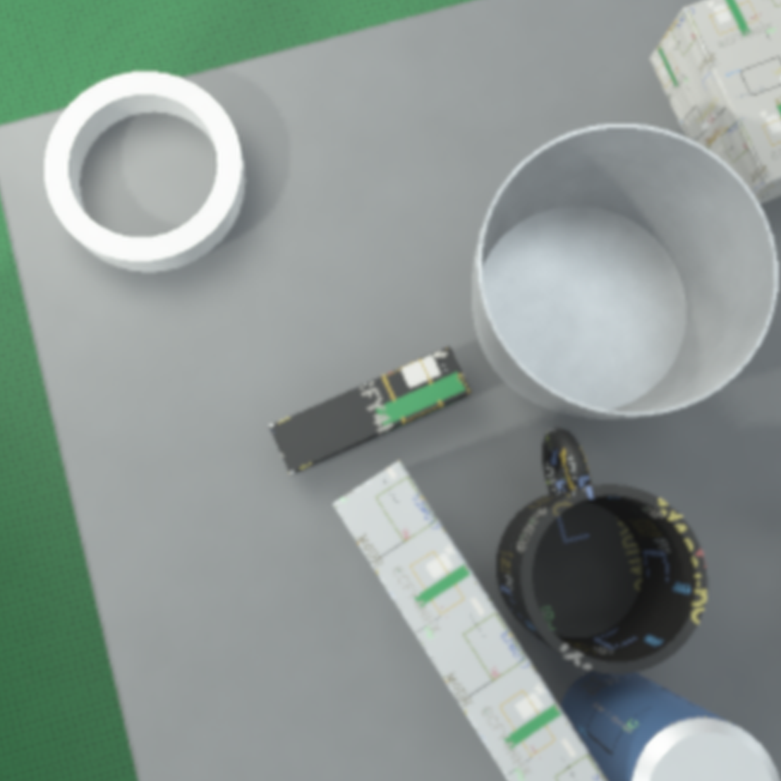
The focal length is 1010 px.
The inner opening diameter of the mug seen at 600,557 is 7 centimetres.
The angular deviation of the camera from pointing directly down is 8 deg.
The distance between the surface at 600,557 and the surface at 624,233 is 16 centimetres.
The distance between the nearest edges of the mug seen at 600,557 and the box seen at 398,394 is 4 centimetres.
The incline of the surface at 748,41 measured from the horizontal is 0 deg.
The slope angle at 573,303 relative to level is 0 deg.
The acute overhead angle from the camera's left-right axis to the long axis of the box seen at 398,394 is 24 deg.
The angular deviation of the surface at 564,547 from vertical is 90 deg.
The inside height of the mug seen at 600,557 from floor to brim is 7 centimetres.
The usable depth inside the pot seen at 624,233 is 9 centimetres.
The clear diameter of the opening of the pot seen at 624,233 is 12 centimetres.
